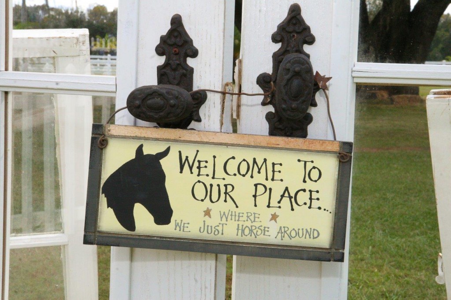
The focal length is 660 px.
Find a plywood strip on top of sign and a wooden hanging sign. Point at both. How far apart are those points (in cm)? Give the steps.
Plywood strip on top of sign: at (222, 137), depth ≈ 70.4 cm
Wooden hanging sign: at (217, 192), depth ≈ 70.8 cm
Difference across the image ≈ 6.0 cm
Depth difference = 70.8 - 70.4 = 0.4 cm
Straight-line distance = sqrt(difference across the image^2 + depth difference^2) = sqrt(6.0^2 + 0.4^2) = 6.0 cm
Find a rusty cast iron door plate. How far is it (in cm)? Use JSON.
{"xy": [290, 78], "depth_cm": 70.0}
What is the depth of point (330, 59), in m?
0.741
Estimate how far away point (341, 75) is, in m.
0.743
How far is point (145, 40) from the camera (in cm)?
75.2
